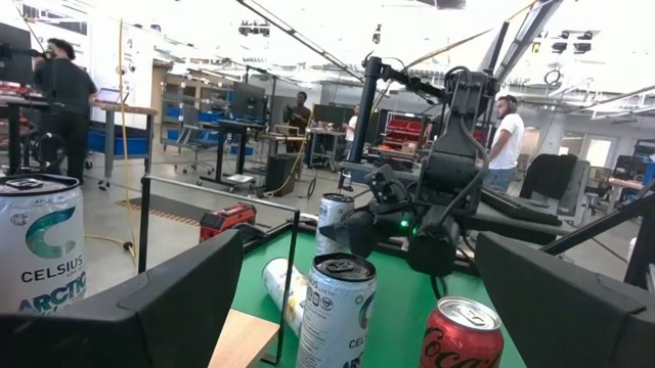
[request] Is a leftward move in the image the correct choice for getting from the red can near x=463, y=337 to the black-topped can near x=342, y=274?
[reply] Yes.
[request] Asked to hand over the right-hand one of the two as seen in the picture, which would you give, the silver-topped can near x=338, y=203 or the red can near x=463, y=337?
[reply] The red can.
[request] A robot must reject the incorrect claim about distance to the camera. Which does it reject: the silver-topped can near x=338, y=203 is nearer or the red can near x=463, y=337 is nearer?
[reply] The silver-topped can is nearer.
